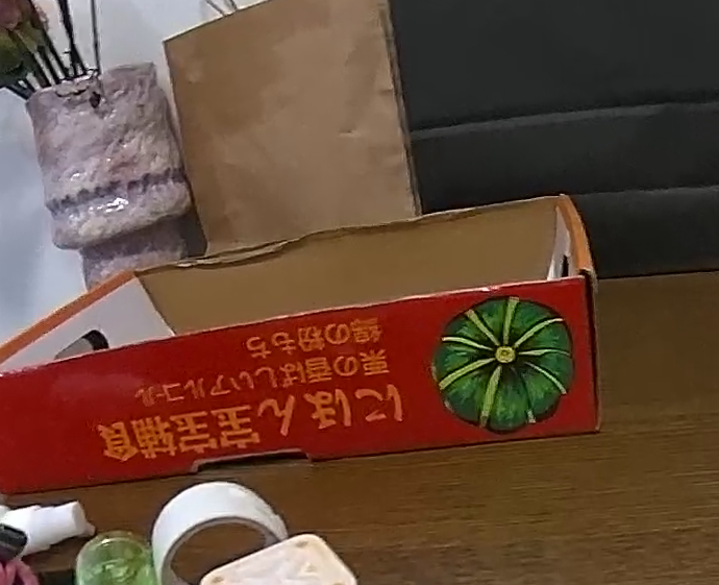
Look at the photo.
### distance from camera to the brown paper bag seen at column 289, row 118?
A: 92.2 cm
B: 64.7 cm
B

### Looking at this photo, is the point at column 498, row 438 farther from the camera than the point at column 588, row 203?
A: Yes
B: No
B

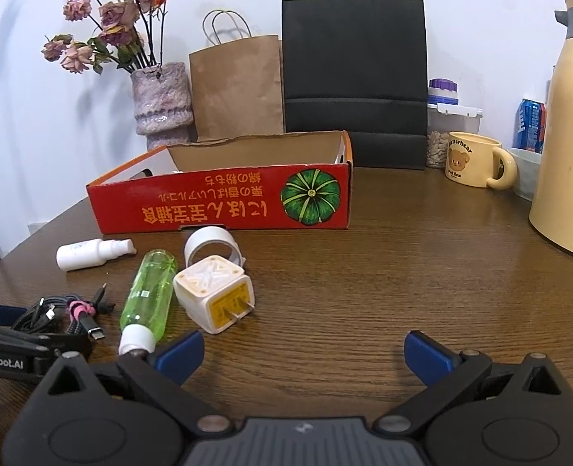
### distance from camera to the table seen at column 388, row 272?
A: 52.5 cm
B: 24.6 cm
B

### Looking at this photo, is the charger seen at column 215, row 299 farther from the camera than the point at column 321, row 194?
A: No
B: Yes
A

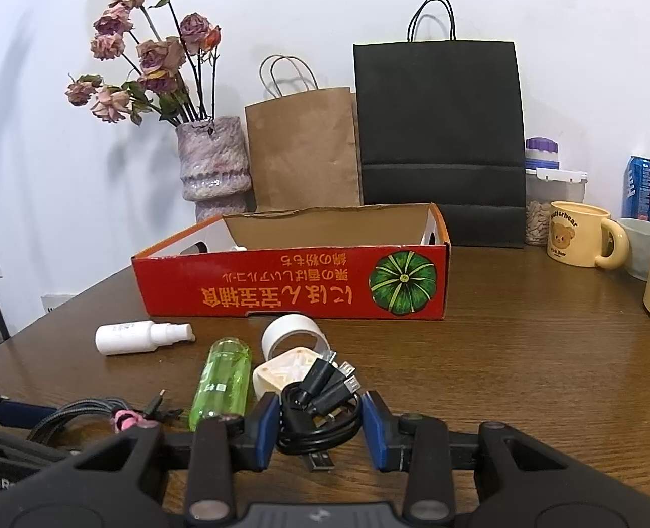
### distance from camera to the black bag seen at column 439, row 125?
A: 21.5 cm
B: 13.9 cm
C: 33.4 cm
D: 51.7 cm
D

### Looking at this photo, is the bear mug seen at column 577, row 238 farther from the camera than the brown paper bag seen at column 303, row 150?
A: Yes
B: No
B

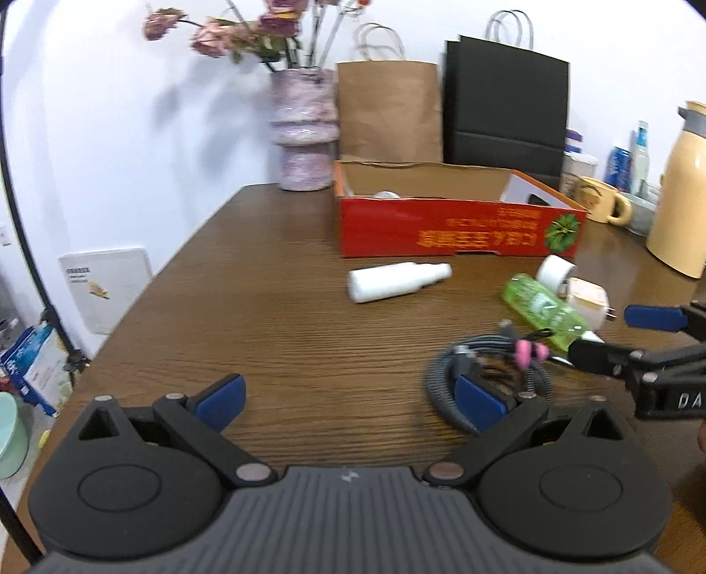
### distance from camera to the tape roll seen at column 556, row 270?
A: 90.1 cm
B: 40.7 cm
C: 27.3 cm
D: 60.6 cm
C

### Looking at this photo, is the white spray bottle seen at column 397, row 282 farther from the camera than the mug seen at column 600, row 198?
A: No
B: Yes
A

